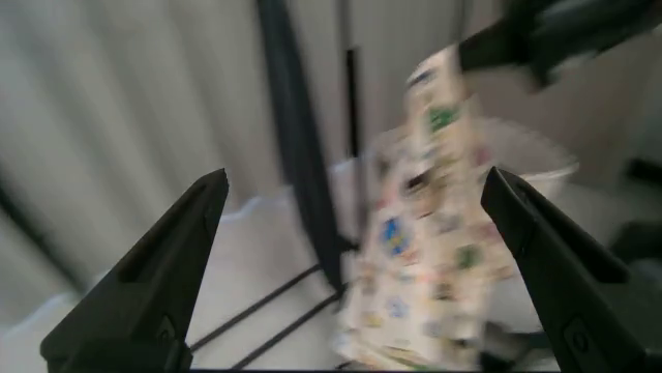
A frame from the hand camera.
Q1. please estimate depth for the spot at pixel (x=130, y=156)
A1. 1139 mm.

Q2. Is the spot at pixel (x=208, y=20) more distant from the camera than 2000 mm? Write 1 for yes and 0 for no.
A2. 0

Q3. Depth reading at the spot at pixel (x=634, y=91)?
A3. 1233 mm.

